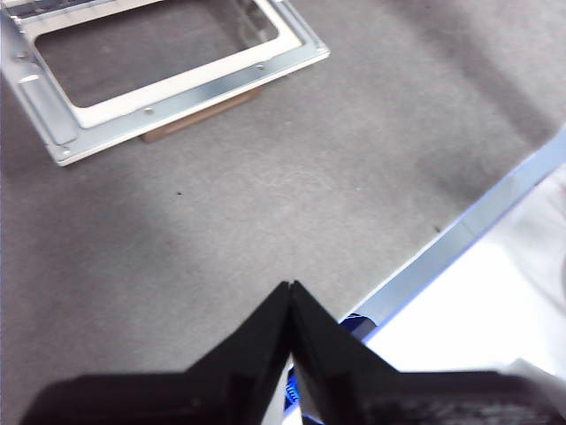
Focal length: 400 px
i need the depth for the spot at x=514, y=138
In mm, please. approx. 521 millimeters
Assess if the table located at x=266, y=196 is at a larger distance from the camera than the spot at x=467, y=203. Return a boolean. false
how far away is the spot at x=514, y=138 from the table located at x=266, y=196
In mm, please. approx. 344 millimeters
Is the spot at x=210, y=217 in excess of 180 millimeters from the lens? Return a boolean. true
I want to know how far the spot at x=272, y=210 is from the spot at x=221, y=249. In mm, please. approx. 65 millimeters
